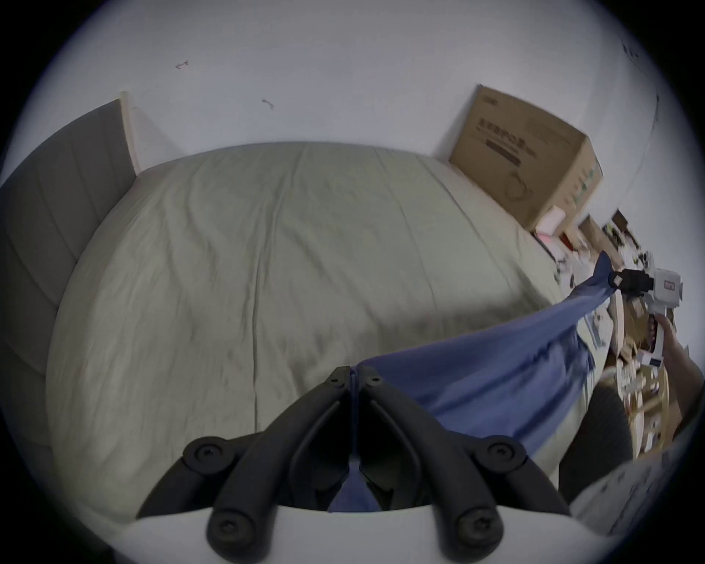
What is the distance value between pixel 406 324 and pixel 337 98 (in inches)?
33.35

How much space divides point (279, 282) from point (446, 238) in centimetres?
35.9

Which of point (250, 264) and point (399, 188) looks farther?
point (399, 188)

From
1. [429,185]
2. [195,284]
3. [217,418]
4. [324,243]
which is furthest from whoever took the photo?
[429,185]

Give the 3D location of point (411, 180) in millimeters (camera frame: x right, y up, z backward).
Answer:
(187, 327, -601)

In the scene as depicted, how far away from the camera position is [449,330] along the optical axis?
11.23 inches

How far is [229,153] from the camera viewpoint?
0.567 meters

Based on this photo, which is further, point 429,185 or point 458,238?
point 429,185

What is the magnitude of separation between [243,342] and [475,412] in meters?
0.292

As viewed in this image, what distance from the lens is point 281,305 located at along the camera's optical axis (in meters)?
0.263

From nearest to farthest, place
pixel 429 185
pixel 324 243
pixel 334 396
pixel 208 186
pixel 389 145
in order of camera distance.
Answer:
pixel 334 396
pixel 324 243
pixel 208 186
pixel 429 185
pixel 389 145

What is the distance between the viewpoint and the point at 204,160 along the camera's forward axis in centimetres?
52.1

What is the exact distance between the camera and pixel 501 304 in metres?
0.341

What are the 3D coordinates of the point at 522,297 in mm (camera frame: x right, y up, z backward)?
(382, -33, -369)

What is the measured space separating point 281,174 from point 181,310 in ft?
1.374

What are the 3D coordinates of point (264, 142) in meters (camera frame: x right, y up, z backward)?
(-0.351, 0.556, -0.658)

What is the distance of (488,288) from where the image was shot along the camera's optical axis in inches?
14.20

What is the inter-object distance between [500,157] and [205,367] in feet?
3.778

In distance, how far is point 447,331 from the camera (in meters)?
0.284

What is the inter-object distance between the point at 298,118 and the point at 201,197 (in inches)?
20.56

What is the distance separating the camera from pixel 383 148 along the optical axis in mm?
805

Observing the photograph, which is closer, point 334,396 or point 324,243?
point 334,396

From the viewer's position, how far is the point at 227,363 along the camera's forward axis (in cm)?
20.3
